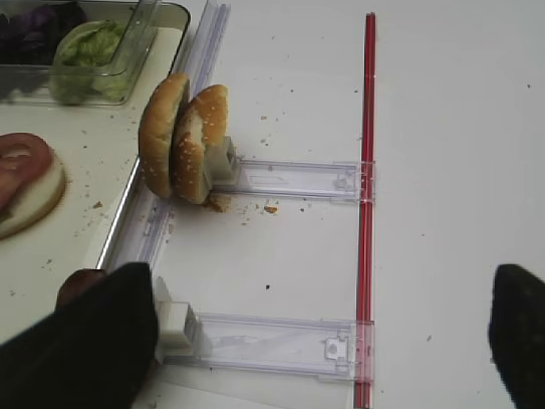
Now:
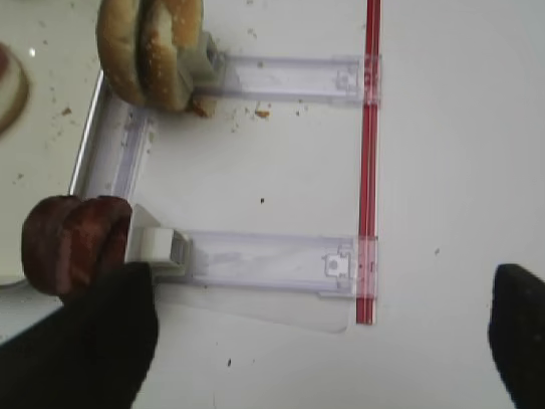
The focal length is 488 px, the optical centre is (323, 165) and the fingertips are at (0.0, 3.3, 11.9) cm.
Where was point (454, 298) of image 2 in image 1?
[447, 384]
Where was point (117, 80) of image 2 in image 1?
[152, 171]
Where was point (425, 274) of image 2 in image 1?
[419, 360]
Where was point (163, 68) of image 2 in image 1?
[191, 162]
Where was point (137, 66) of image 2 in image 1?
[169, 161]
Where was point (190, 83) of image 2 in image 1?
[209, 181]
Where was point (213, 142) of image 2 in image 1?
[225, 233]
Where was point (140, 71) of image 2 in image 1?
[170, 166]
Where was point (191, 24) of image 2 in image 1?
[218, 127]
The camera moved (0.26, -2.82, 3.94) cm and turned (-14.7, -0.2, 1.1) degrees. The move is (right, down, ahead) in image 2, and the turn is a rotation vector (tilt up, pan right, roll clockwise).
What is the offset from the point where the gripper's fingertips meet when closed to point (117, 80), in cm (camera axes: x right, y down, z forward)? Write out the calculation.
Match in image 1: (152, 171)
Lens distortion: small
Corrected for the turn = (152, 171) rotated by (14.7, 0.2, -1.1) degrees = (148, 47)
Disparity in y = 47 - 80 = -33 px
Pixels from centre = 47 - 165 = -118 px
Depth = (focal length * move down - pixels from centre * move ahead) / disparity = (488 * (-2.82) - (-118) * 3.94) / (-33) = (-1376.16 - (-464.92)) / (-33) = -911.24 / (-33) = 27.6 cm
Right of the camera = (x - centre x) * depth / focal length = (117 - 323) * 27.6 / 488 = -11.7 cm
Down from the camera = (y - centre y) * depth / focal length = (80 - 165) * 27.6 / 488 = -4.8 cm
From the fingertips = (right, down, depth) - fingertips = (-11.7, -4.8, 27.6) - (0.0, 3.3, 11.9) = (-11.7, -8.1, 15.7) cm
Would closing now pinch that exact spot? no
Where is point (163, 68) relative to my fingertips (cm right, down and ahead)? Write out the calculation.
Match in image 1: (191, 162)
Lens distortion: small
Corrected for the turn = (191, 162) rotated by (14.7, 0.2, -1.1) degrees = (187, 37)
Disparity in y = 37 - 68 = -31 px
Pixels from centre = 37 - 165 = -128 px
Depth = (focal length * move down - pixels from centre * move ahead) / disparity = (488 * (-2.82) - (-128) * 3.94) / (-31) = (-1376.16 - (-504.32)) / (-31) = -871.84 / (-31) = 28.1 cm
Right of the camera = (x - centre x) * depth / focal length = (163 - 323) * 28.1 / 488 = -9.2 cm
Down from the camera = (y - centre y) * depth / focal length = (68 - 165) * 28.1 / 488 = -5.6 cm
From the fingertips = (right, down, depth) - fingertips = (-9.2, -5.6, 28.1) - (0.0, 3.3, 11.9) = (-9.2, -8.9, 16.2) cm
Would closing now pinch that exact spot? no
